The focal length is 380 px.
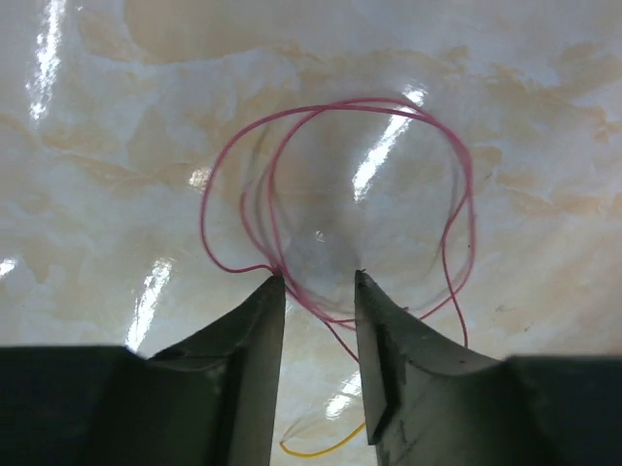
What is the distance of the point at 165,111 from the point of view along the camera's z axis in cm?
11.1

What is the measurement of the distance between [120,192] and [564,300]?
0.19m

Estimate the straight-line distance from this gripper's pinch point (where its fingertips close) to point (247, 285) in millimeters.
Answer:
28

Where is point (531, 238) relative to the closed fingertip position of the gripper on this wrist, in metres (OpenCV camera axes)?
(0.086, -0.017, 0.003)

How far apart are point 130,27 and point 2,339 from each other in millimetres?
135

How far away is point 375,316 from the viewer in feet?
0.33

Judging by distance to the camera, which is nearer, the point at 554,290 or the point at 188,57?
the point at 188,57

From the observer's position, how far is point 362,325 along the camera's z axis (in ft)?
0.30

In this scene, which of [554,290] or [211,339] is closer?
[211,339]

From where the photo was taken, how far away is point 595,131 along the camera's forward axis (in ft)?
0.42

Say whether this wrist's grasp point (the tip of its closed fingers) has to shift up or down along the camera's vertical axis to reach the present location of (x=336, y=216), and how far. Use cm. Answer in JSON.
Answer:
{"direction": "up", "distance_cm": 2.5}

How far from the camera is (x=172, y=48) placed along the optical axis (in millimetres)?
102

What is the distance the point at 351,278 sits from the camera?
0.502 ft

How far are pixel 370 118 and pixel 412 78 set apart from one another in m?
0.02

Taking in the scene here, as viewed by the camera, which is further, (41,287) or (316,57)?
(41,287)

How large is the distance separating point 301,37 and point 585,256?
0.481 feet

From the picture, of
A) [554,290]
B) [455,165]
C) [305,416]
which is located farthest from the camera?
[305,416]

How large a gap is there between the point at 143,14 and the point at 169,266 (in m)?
0.08

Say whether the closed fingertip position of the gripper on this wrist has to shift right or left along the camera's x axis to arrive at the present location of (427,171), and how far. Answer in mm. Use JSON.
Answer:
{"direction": "right", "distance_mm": 37}

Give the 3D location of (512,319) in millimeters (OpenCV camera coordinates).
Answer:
(93, 41, 177)

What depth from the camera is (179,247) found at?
5.38 inches

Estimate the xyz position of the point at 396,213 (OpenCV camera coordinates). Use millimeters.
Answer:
(29, -7, 139)

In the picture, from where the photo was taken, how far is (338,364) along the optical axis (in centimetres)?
18.1

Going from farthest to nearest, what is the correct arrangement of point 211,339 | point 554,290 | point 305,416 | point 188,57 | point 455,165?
point 305,416 > point 554,290 > point 455,165 > point 188,57 > point 211,339

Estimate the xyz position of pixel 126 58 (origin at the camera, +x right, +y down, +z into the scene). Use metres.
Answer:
(-0.052, -0.048, 0.103)

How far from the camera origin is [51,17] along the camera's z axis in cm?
9.6

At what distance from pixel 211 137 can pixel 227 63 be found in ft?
0.07
